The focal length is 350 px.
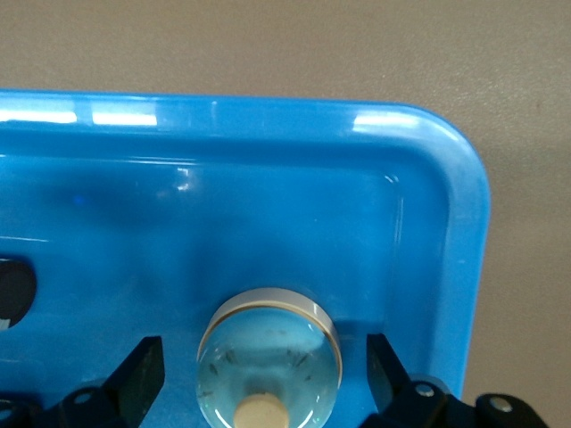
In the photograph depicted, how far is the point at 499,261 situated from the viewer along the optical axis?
5.96 inches

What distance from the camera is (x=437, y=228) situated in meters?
0.124

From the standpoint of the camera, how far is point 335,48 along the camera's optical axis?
13.9 cm

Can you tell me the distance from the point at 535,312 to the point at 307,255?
107 millimetres

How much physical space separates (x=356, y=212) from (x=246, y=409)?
0.086 metres

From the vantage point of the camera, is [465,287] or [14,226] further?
[14,226]

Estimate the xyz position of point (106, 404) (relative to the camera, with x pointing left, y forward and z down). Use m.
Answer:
(0.053, 0.100, 0.055)

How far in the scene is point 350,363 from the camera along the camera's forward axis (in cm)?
16.0

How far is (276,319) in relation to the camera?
0.135 m

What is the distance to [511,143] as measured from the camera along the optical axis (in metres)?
0.142

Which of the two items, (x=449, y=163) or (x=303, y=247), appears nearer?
(x=449, y=163)

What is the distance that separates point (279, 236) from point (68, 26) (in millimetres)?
125

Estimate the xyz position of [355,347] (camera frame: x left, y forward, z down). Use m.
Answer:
(-0.031, 0.158, 0.061)

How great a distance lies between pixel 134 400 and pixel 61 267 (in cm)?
7.6

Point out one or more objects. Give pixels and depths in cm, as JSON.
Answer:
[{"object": "blue bell", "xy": [268, 356], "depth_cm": 12.6}]

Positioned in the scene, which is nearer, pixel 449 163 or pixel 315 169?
pixel 449 163

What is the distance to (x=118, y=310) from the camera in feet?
0.529

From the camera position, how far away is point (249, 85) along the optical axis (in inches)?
5.63
